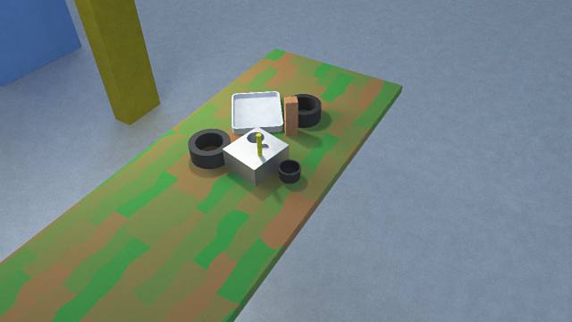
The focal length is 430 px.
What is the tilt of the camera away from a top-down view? 47 deg.
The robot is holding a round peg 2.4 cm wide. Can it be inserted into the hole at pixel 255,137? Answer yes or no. Yes.
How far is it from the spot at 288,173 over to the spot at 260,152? 9.5 cm.
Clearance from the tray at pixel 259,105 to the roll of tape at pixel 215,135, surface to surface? 5.0 cm.
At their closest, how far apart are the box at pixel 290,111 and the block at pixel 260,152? 7.4 cm.
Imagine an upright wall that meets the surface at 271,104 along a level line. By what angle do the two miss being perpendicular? 0 deg.
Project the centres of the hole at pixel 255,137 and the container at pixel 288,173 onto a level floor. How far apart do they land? 12.5 cm.
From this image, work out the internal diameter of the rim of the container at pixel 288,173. 5.0 cm.
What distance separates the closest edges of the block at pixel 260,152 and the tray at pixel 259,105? 4.5 cm.
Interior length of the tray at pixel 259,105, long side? 17.2 cm.
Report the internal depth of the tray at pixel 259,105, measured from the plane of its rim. 1.8 cm.
